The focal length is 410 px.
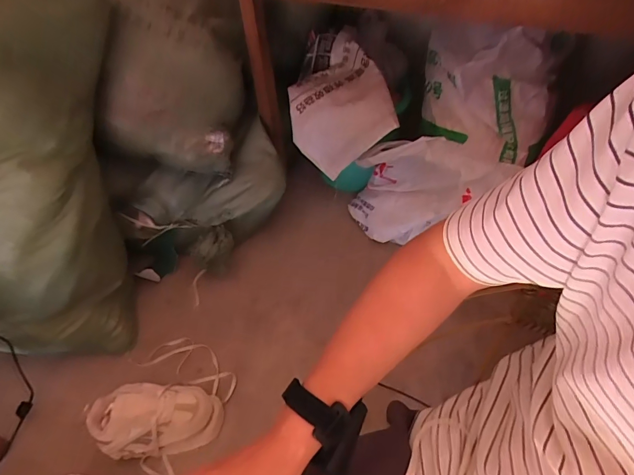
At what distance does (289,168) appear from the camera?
1.274 metres

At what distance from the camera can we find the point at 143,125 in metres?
0.995

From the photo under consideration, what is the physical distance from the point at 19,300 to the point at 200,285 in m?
0.495

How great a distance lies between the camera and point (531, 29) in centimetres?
78.0

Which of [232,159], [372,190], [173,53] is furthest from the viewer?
[372,190]

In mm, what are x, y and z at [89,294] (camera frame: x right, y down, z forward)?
(-533, 133, 961)

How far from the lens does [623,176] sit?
0.778 ft

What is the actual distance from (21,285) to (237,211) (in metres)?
0.548

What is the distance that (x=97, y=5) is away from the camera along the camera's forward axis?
2.614 feet

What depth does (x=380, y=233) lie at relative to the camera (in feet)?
3.962

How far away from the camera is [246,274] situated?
1294 millimetres

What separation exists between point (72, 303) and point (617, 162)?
1.026 metres

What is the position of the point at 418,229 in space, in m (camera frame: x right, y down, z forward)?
(0.280, -0.022, 1.129)

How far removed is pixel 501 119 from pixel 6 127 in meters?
1.003

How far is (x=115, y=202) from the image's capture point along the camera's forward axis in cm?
108.9

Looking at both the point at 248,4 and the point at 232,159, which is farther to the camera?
the point at 232,159

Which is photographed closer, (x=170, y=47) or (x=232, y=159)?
(x=170, y=47)

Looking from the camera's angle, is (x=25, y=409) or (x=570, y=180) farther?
(x=25, y=409)

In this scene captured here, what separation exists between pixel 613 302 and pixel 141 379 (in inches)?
41.02

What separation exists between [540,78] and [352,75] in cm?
49.3

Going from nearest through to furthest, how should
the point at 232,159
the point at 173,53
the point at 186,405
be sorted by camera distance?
the point at 186,405
the point at 173,53
the point at 232,159

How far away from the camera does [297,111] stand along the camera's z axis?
1229 millimetres

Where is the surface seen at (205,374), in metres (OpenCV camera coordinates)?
(-0.286, 0.350, 1.048)
